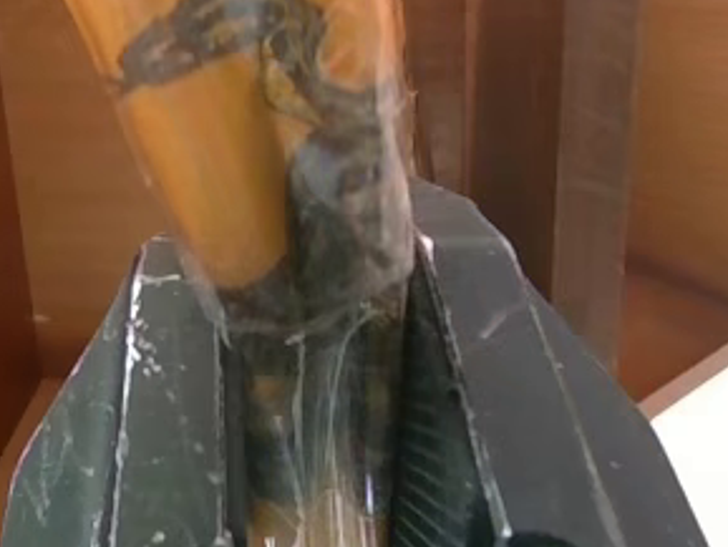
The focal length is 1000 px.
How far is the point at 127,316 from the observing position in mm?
73

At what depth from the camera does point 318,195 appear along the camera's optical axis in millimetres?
66

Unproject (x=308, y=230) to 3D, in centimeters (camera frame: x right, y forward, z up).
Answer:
(-0.4, 6.7, 0.3)

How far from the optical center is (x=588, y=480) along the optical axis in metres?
0.066

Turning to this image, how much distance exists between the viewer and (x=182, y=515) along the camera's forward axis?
0.064 metres

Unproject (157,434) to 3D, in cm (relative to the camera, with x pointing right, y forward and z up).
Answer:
(-1.4, 6.6, -1.1)

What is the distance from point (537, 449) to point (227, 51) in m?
0.032

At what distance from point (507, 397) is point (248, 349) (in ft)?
0.058

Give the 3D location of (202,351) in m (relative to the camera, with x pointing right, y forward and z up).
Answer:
(-0.011, 0.070, -0.006)

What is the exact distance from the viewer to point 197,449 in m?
0.066

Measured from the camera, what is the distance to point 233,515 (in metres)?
0.065

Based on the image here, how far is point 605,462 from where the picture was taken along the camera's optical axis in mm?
67

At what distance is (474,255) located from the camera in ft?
0.253

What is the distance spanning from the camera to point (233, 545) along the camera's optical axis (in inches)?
2.52

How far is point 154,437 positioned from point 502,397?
0.075 ft
